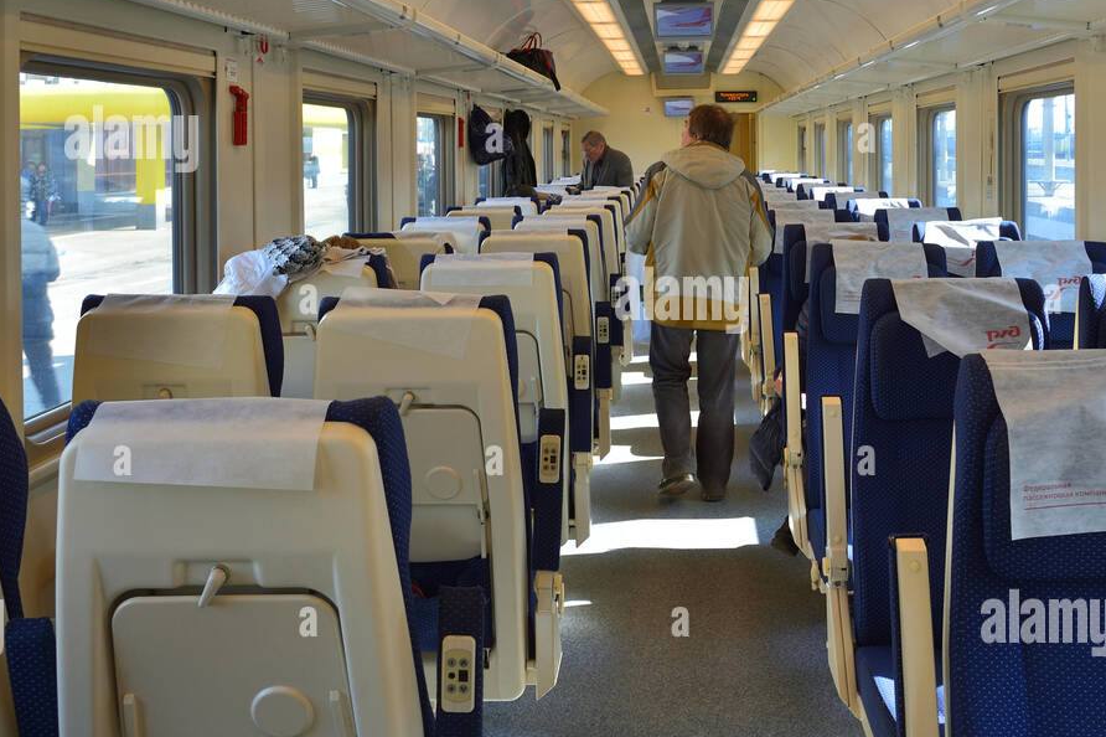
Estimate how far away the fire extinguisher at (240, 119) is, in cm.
647.7
